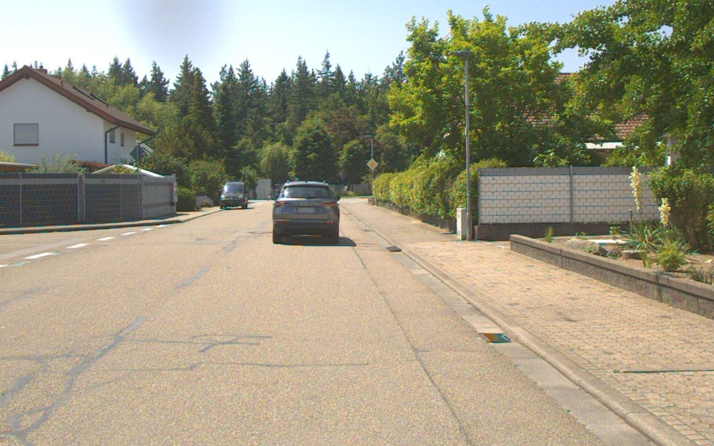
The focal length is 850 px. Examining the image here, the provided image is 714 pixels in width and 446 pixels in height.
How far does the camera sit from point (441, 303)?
11142mm

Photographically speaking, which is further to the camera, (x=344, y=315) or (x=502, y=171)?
(x=502, y=171)

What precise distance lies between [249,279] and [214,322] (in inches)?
163

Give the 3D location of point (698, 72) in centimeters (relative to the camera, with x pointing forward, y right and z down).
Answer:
(1154, 458, -193)

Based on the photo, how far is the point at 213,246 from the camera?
21.1 metres

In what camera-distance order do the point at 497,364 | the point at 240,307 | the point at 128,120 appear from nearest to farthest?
the point at 497,364 < the point at 240,307 < the point at 128,120

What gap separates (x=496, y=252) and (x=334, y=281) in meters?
5.83

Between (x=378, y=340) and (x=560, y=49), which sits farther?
(x=560, y=49)

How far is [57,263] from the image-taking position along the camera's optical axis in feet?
54.7

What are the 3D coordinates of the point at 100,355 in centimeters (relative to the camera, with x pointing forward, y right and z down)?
(772, -232, 115)

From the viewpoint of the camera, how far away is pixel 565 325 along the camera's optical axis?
9195 mm

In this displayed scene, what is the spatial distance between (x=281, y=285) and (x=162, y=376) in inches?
240

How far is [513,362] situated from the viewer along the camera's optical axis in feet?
24.7

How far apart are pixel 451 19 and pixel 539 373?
22.8 metres

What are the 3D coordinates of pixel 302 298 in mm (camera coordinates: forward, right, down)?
(11444, -732, 960)

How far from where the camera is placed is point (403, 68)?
88.1ft

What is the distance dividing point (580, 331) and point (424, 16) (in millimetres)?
19997

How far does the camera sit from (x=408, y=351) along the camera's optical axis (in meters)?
7.90

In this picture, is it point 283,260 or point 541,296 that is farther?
point 283,260

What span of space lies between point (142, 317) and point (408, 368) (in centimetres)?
406

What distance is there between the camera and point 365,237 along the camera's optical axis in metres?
25.3

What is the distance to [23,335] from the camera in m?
8.71

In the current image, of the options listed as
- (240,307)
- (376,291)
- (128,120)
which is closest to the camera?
(240,307)
